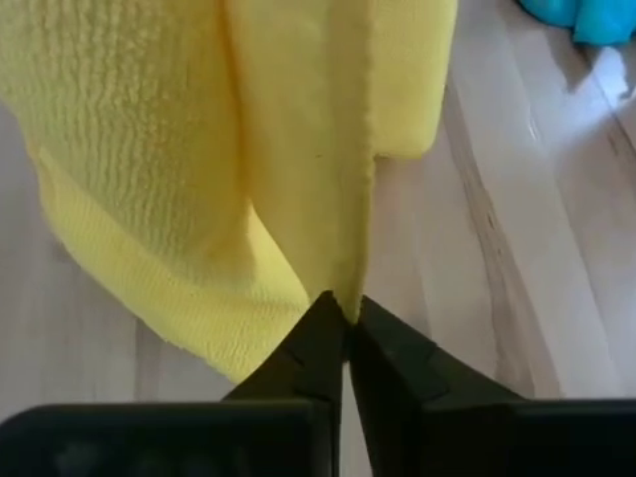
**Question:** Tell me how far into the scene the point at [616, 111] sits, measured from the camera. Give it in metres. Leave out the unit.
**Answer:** 0.260

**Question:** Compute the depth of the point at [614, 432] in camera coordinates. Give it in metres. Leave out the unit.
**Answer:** 0.035

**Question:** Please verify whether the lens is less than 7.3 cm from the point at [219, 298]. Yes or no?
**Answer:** no

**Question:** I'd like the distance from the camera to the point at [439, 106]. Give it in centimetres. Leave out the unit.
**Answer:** 19.8

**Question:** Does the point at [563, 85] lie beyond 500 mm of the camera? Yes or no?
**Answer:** no

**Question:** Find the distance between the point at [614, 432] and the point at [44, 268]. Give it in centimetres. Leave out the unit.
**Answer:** 21.2

